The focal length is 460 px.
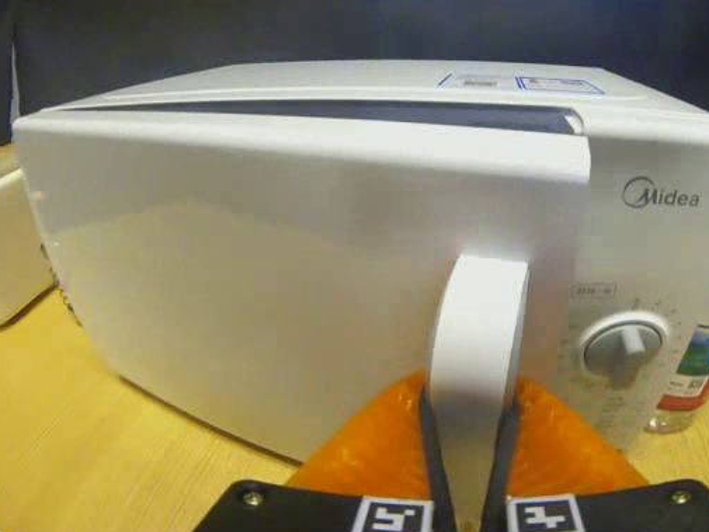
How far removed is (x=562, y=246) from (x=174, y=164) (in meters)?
0.130

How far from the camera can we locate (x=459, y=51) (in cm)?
45.1

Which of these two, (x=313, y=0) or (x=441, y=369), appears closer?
(x=441, y=369)

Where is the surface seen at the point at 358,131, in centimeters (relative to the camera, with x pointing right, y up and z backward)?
(0.0, 4.2, -12.1)

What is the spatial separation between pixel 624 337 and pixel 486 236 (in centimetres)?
10.1

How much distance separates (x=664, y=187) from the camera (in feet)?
0.421

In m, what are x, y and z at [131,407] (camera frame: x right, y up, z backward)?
(-0.196, -0.142, -0.344)

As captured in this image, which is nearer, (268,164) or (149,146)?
(268,164)

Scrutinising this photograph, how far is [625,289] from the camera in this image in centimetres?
15.8

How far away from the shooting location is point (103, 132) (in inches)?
6.53

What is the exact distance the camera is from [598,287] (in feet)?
0.524

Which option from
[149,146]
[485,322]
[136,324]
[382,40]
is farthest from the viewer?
[382,40]

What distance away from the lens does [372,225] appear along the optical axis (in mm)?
129

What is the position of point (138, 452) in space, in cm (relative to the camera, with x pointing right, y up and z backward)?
(-17.6, -16.8, -30.0)

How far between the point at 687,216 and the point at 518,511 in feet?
0.429

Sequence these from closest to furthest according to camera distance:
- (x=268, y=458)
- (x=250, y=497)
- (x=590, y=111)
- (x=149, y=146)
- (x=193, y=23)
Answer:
(x=250, y=497) < (x=590, y=111) < (x=149, y=146) < (x=268, y=458) < (x=193, y=23)

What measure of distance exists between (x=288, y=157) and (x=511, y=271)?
0.072 metres

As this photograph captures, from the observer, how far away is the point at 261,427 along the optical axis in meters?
0.256

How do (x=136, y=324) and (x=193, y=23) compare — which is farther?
(x=193, y=23)

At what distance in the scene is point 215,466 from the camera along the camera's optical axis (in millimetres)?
290

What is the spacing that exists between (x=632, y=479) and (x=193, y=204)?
0.161m

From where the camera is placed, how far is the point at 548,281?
0.119m

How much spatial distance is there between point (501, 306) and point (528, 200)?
3.1 centimetres
